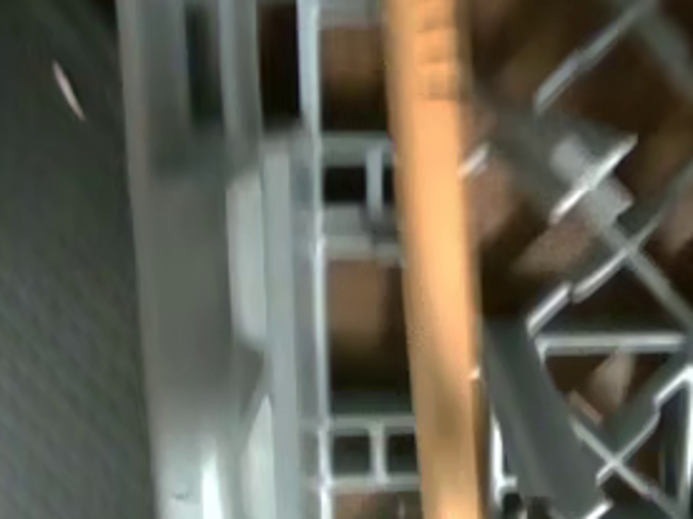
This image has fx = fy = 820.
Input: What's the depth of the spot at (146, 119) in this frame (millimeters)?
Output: 102
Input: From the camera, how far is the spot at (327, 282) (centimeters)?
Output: 20.0
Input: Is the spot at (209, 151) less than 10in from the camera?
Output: Yes
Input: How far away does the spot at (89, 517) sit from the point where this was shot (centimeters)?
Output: 22.8
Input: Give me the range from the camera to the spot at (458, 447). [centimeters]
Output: 9.6
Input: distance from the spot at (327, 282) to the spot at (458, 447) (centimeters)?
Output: 10.7
